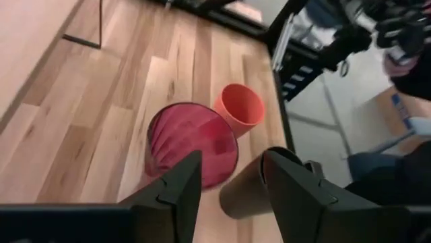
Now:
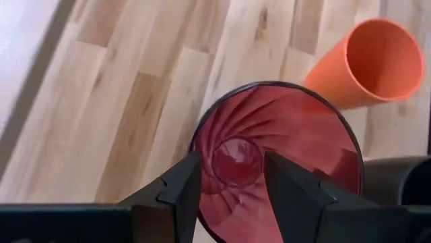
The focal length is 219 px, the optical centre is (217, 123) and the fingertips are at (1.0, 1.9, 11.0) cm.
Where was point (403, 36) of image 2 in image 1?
[249, 91]
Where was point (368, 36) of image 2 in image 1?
[232, 92]
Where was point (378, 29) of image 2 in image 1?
[236, 88]
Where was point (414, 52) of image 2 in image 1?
[257, 99]
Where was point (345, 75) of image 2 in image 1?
[226, 115]
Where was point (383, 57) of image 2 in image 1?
[244, 103]
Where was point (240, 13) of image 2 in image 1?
[155, 83]
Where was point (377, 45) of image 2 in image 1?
[239, 97]
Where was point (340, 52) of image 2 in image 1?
[218, 101]
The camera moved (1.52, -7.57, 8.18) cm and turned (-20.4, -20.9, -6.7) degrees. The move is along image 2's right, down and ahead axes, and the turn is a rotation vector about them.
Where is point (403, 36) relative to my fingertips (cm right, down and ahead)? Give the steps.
Same point in image 1: (249, 91)
Lens distortion: small
Without the rotation = (249, 91) rotated by (20.4, 20.9, 6.7) degrees = (362, 1)
Shift in x = 362 - 403 = -41 px
Pixels from centre = 362 - 217 = 145 px
Depth = (focal length * move right - pixels from centre * move ahead) / shift = (219 * 1.52 - 145 * 8.18) / (-41) = (332.88 - 1186.1) / (-41) = -853.22 / (-41) = 20.8 cm
Right of the camera ~ 18.0 cm
Down from the camera ~ -8.4 cm
Offset = (right, down, depth) - fingertips = (18.0, -8.4, 20.8) - (1.0, 1.9, 11.0) = (17.0, -10.3, 9.8) cm
Is that point where the fingertips would close? no
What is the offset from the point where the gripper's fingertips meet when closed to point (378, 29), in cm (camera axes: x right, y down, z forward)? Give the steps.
Same point in image 1: (236, 88)
Lens distortion: small, but the shift is too small to rely on once the turn is undone
Depth by eye ~ 20.8 cm
Right of the camera ~ 15.6 cm
Down from the camera ~ -9.1 cm
Offset = (right, down, depth) - fingertips = (15.6, -9.1, 20.8) - (1.0, 1.9, 11.0) = (14.6, -11.0, 9.8) cm
Is that point where the fingertips would close? no
